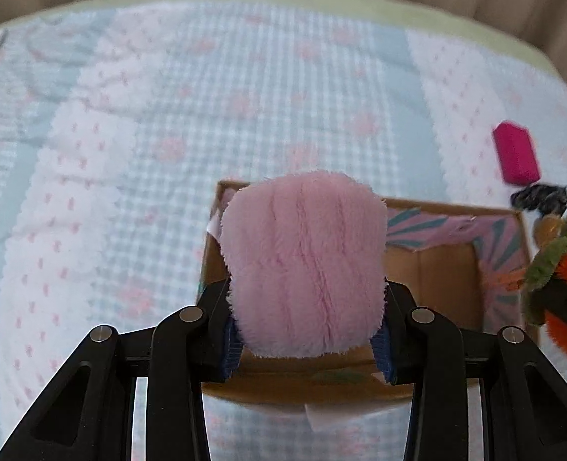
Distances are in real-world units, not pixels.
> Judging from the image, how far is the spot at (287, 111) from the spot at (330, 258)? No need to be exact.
Roughly 383 mm
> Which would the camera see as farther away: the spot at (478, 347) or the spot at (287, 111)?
The spot at (287, 111)
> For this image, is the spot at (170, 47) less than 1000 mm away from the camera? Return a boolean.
True
